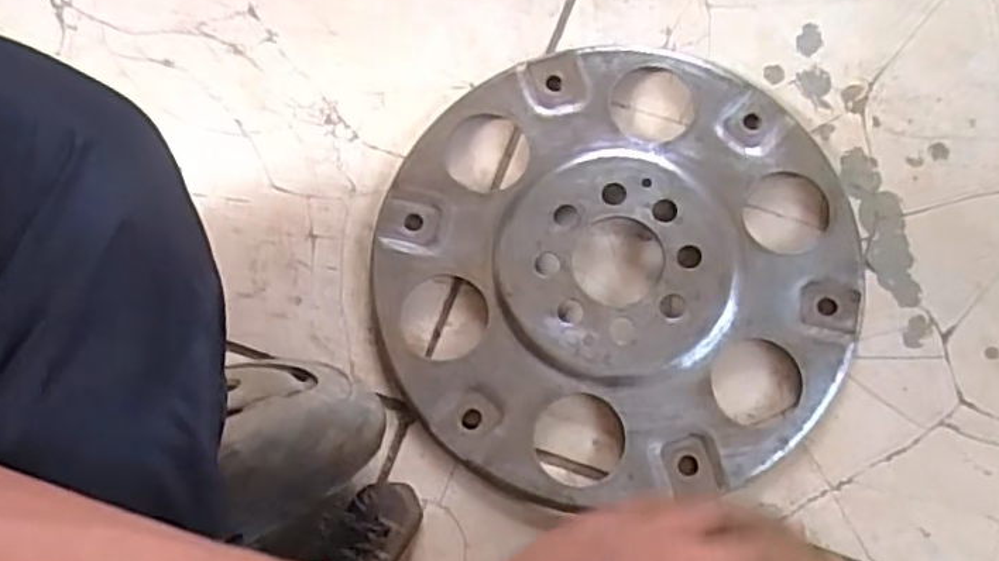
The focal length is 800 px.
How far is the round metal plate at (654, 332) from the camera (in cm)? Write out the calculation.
Edge pixels: (371, 280), (864, 280)
Real size: about 27.1 cm
Apparent size = 864 - 371 = 493 px
Depth = focal length * real size / apparent size = 800 * 27.1 / 493 = 44.0 cm
